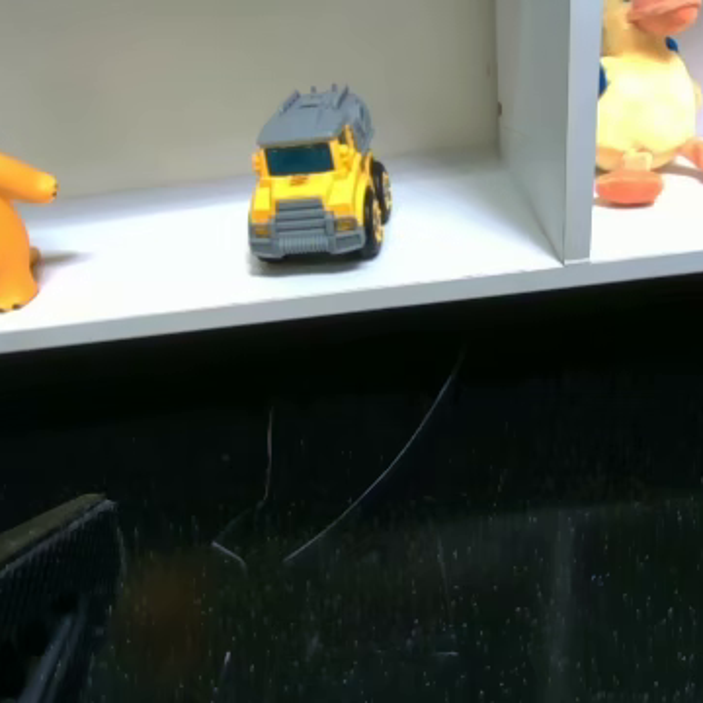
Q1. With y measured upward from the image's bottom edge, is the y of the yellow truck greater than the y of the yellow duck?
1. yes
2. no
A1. 2

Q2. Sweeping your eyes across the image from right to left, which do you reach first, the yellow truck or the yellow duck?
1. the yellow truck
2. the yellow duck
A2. 2

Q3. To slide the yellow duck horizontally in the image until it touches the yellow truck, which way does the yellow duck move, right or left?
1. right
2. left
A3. 2

